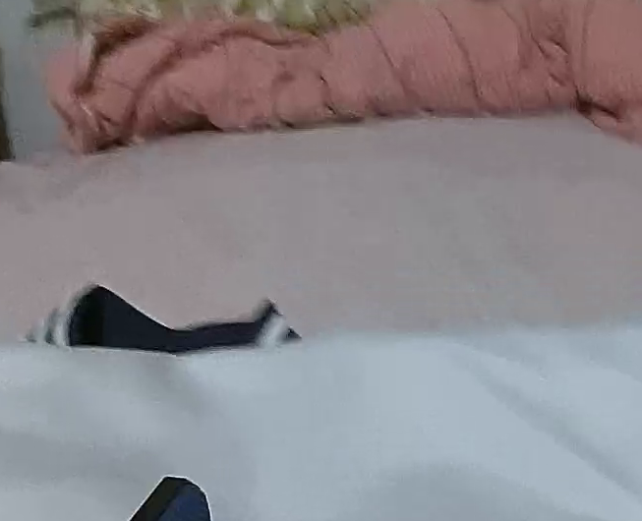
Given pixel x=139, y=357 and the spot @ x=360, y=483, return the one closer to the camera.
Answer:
The spot @ x=360, y=483 is in front.
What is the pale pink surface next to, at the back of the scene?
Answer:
A bunched-up, darker pink cloth
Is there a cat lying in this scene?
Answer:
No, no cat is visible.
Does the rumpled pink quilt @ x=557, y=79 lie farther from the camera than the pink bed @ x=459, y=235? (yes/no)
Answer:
Yes
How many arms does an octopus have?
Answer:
Eight
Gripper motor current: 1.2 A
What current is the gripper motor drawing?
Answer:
The gripper motor is drawing 1.2 A.
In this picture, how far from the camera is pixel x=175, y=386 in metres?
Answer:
It's 0.230 m away.
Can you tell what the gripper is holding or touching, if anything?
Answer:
Not clearly; a dark tip is just in front of white material.
